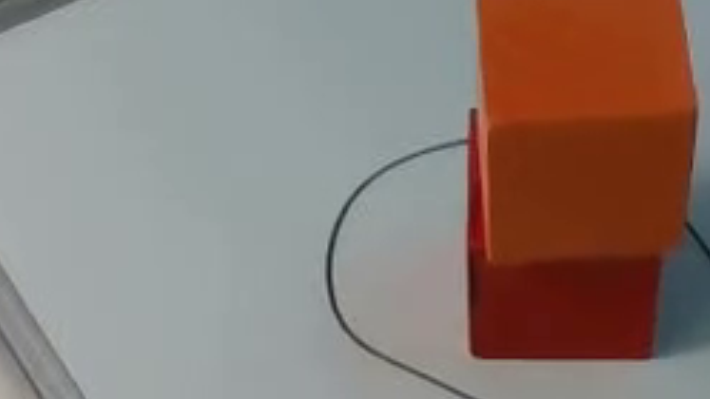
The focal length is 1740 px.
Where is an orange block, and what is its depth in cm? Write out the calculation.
Location: (591, 98)
Endpoints: (479, 120), (695, 113)
Size in the image = √((695 - 479)² + (120 - 113)²) = 216 px
Real size ≈ 4.9 cm
Distance = focal length × real size / size in the image = 1740 × 4.9 / 216 = 39.5 cm
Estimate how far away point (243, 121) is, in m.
0.549
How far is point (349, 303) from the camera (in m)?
0.498
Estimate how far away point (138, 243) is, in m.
0.518
